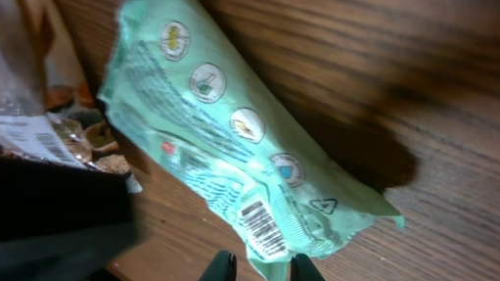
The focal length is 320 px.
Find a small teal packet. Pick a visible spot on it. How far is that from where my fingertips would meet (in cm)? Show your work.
Where the fingertips would meet: pixel (271, 268), depth ≈ 9.5 cm
Small teal packet: pixel (193, 108), depth ≈ 11.2 cm
Ahead = object depth − fingertip depth = 11.2 − 9.5 = 1.7 cm
Right of the fingertips ≈ -2.8 cm
Down from the fingertips ≈ -5.0 cm
Distance = √(ahead² + right² + down²) = √(1.7² + (-2.8)² + (-5.0)²) = 6.0 cm
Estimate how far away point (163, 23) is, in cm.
10.7
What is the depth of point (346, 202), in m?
0.10
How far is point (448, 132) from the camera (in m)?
0.10
